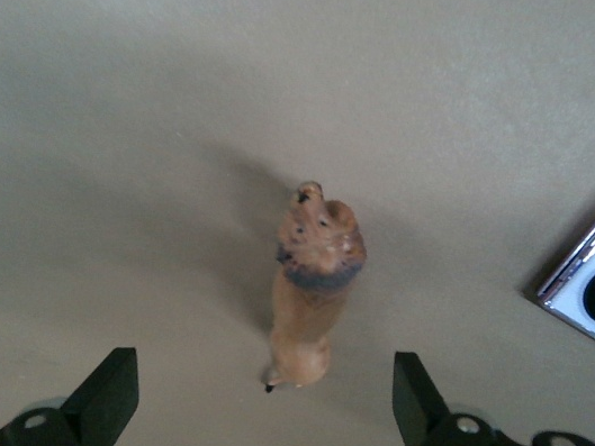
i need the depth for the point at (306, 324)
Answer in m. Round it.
0.17 metres
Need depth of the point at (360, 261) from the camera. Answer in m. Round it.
0.14 metres
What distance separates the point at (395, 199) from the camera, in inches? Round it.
8 inches
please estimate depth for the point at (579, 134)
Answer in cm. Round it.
19 centimetres
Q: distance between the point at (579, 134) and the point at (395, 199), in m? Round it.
0.08 metres
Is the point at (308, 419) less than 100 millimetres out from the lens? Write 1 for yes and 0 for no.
0
